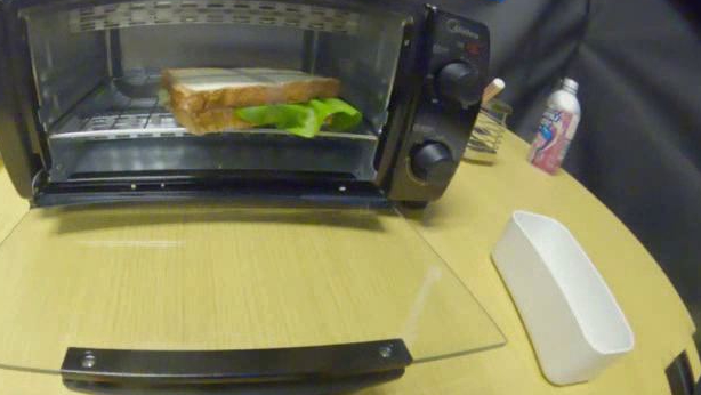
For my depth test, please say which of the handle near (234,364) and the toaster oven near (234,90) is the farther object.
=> the toaster oven
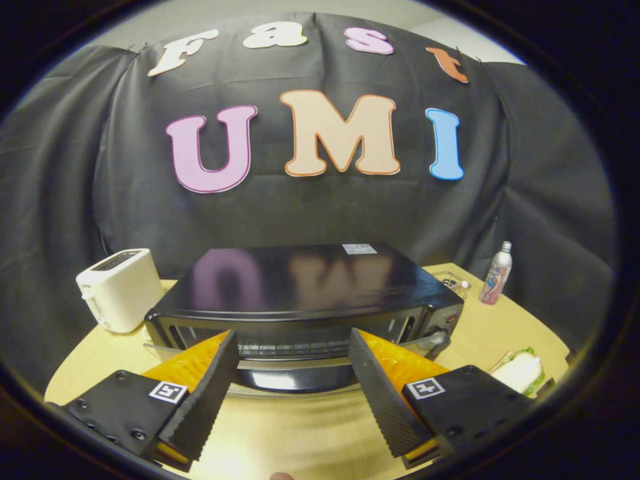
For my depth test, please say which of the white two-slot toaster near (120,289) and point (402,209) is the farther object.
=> point (402,209)
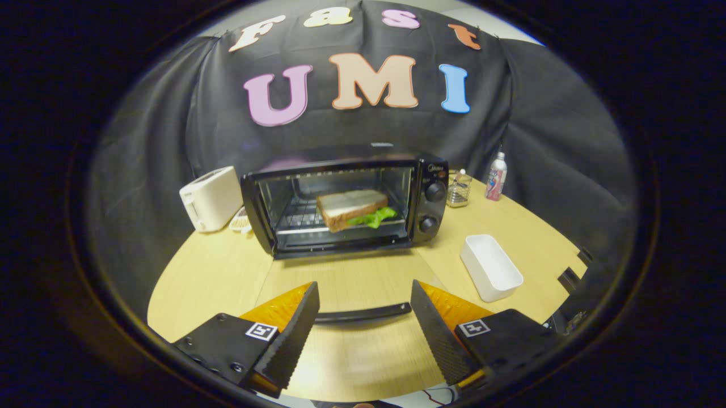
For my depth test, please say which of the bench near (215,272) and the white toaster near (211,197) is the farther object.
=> the white toaster
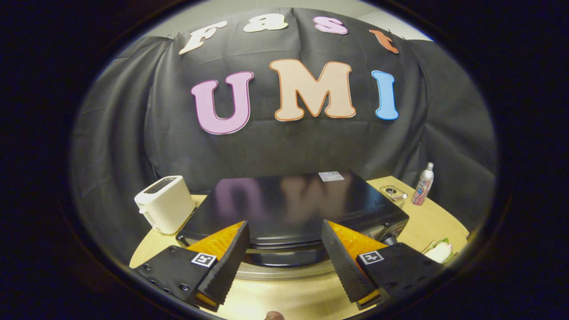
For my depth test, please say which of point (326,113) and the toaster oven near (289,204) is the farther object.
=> point (326,113)
